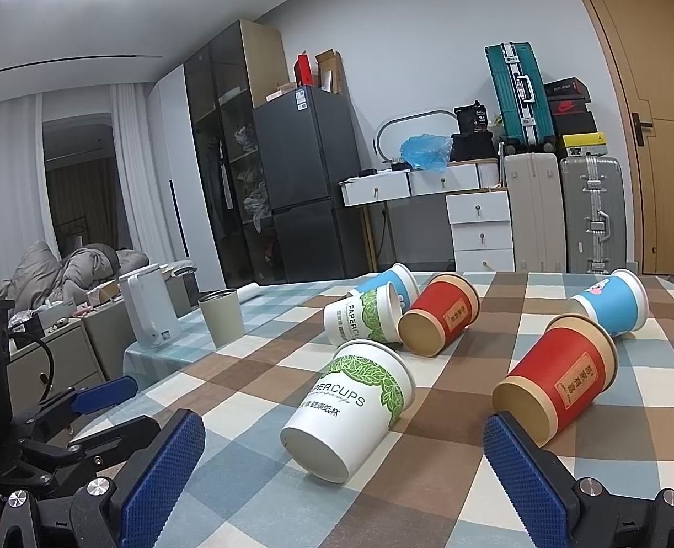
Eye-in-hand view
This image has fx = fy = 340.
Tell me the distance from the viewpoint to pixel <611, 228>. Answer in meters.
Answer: About 1.424 m
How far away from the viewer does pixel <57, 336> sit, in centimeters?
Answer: About 79.1 cm
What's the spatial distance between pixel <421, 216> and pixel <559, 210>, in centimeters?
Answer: About 102.4 cm
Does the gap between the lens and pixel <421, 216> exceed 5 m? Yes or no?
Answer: No
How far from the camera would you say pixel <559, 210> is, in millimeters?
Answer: About 1580 mm
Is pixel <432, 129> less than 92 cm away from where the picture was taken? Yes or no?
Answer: No
